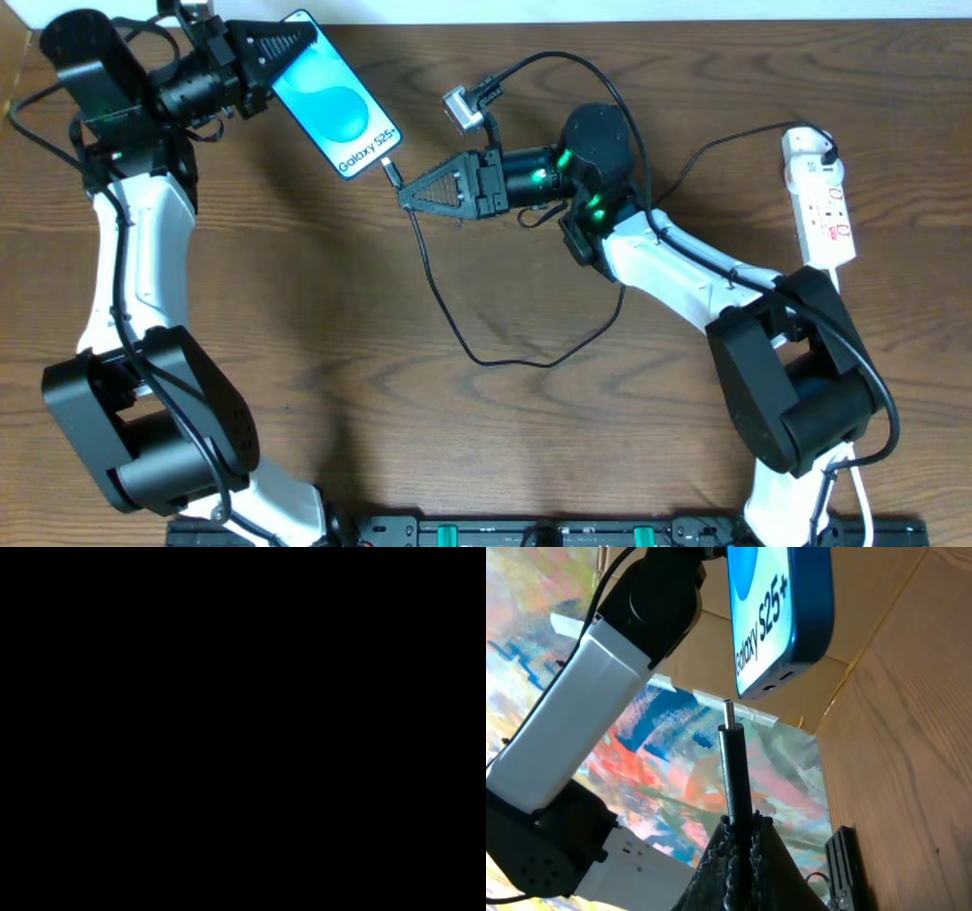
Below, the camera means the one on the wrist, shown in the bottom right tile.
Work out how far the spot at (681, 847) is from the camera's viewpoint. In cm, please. Maybe 126.3 cm.
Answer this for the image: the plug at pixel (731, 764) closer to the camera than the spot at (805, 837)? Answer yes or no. yes
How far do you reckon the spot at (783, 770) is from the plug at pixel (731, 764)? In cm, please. My estimate is 91.4 cm.
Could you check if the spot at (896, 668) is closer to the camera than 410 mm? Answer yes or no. no
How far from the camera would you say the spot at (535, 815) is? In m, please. Estimated at 0.290 m.
